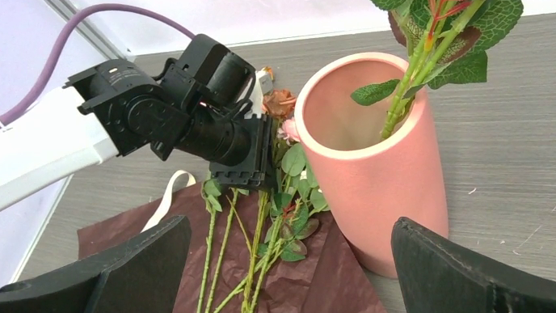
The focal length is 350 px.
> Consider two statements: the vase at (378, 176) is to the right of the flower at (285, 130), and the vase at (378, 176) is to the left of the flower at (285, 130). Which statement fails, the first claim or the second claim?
The second claim
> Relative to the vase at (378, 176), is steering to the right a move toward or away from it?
Toward
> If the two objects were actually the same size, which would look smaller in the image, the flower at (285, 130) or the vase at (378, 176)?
The flower
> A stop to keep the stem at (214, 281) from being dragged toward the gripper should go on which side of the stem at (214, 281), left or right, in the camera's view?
Right
